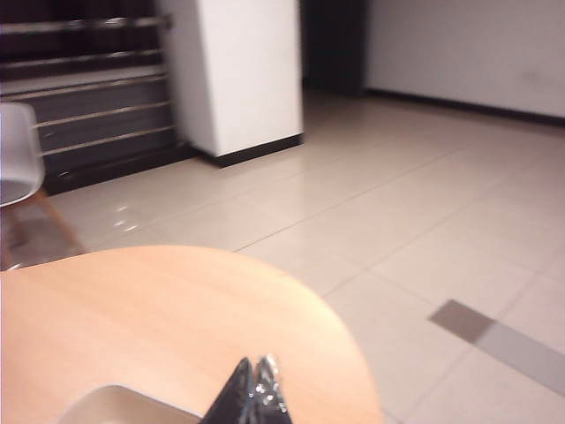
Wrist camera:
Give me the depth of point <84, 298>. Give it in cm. 74
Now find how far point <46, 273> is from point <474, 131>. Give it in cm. 425
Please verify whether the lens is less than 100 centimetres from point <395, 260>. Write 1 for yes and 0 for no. 0
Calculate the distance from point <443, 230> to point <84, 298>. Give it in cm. 216
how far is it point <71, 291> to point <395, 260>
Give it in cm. 174
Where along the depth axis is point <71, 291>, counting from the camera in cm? 76
